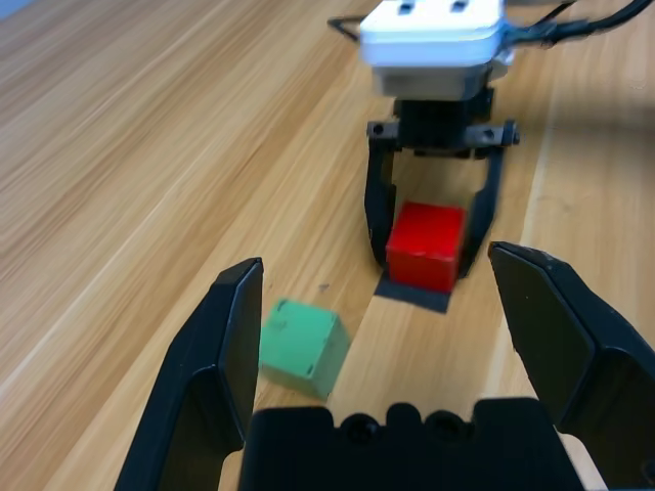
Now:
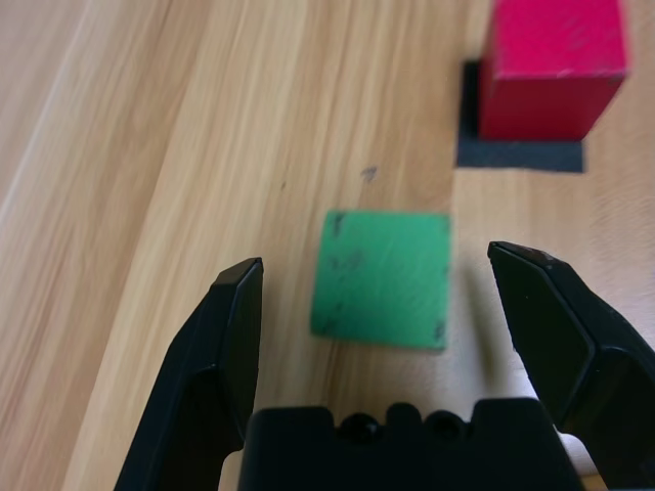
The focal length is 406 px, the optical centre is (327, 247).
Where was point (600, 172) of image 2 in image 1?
[454, 315]
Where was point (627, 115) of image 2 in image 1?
[481, 284]
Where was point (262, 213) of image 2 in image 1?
hidden
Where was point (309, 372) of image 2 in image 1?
hidden
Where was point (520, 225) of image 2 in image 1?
[399, 336]
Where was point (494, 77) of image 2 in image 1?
[386, 248]
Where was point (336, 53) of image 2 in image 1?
[327, 214]
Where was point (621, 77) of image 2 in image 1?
[448, 262]
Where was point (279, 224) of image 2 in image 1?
hidden
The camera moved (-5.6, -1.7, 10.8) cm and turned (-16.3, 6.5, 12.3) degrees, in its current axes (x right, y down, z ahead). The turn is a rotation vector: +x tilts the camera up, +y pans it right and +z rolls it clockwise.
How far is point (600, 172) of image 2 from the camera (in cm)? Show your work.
In image 1: (454, 315)
Lens distortion: small
Without the rotation = (454, 315) rotated by (16.3, -6.5, -12.3) degrees = (404, 176)
Disparity in x = 404 − 600 = -196 px
Pixels from centre = 404 − 327 = 77 px
Depth = (focal length × move right − pixels from centre × move ahead) / disparity = (406 × (-5.6) − 77 × 10.8) / (-196) = (-2273.6 − 831.6) / (-196) = -3105.2 / (-196) = 15.8 cm
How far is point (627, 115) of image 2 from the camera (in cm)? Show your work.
In image 1: (481, 284)
Lens distortion: small
Without the rotation = (481, 284) rotated by (16.3, -6.5, -12.3) degrees = (425, 140)
Disparity in x = 425 − 627 = -202 px
Pixels from centre = 425 − 327 = 98 px
Depth = (focal length × move right − pixels from centre × move ahead) / disparity = (406 × (-5.6) − 98 × 10.8) / (-202) = (-2273.6 − 1058.4) / (-202) = -3332 / (-202) = 16.5 cm
